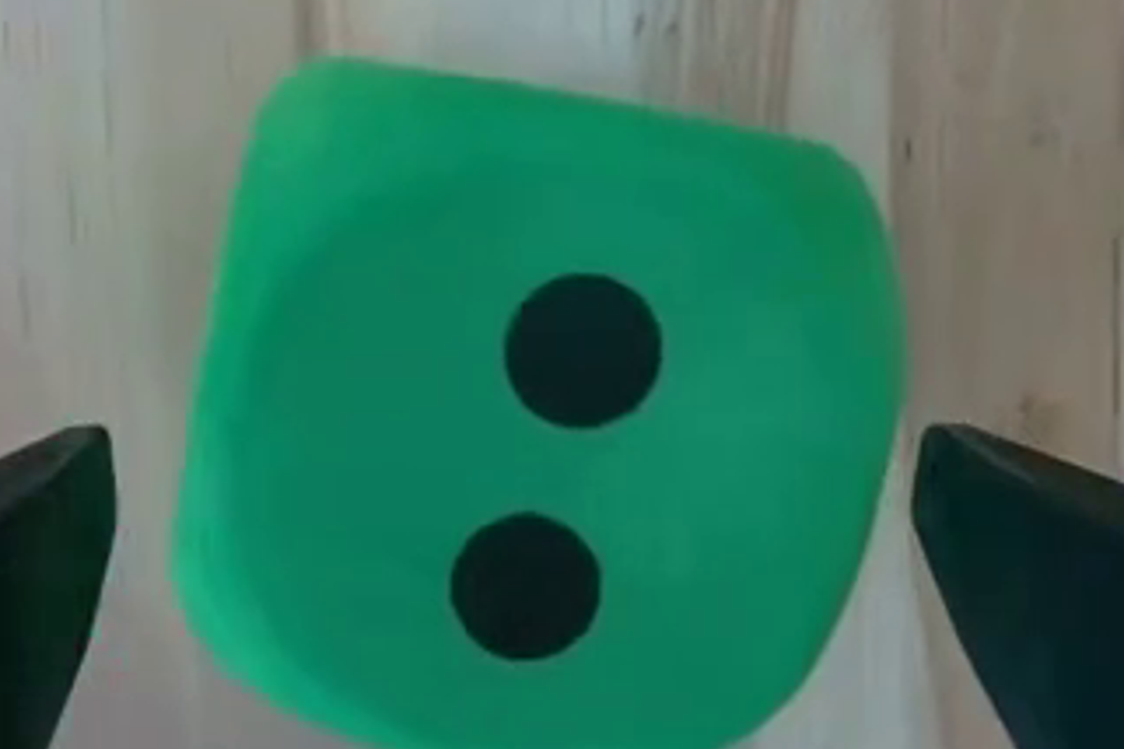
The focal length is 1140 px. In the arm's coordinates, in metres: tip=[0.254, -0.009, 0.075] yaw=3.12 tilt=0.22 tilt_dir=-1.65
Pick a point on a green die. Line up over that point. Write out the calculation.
Green die: at (544, 414)
Spot straight below the gripper: (512, 434)
Offset right in the image ≈ 0.004 m
Offset up in the image ≈ 0.002 m
Image right, in the arm's axes = (cos(yaw), sin(yaw)) = (cos(3.12), sin(3.12)) = (-1.000, 0.022)
Image up, in the arm's axes = (-sin(yaw), cos(yaw)) = (-0.022, -1.000)
Move = offset right * image right + offset up * image up = 0.004 * (-1.000, 0.022) + 0.002 * (-0.022, -1.000) = (-0.004, -0.002) m
Target = tip + move = (0.254, -0.009) + (-0.004, -0.002) = (0.250, -0.011) m
Distance to move = sqrt((-0.004)^2 + (-0.002)^2) = 0.004 m
Lined up before moving (within 0.02 m)? 0.004 < 0.02, so yes
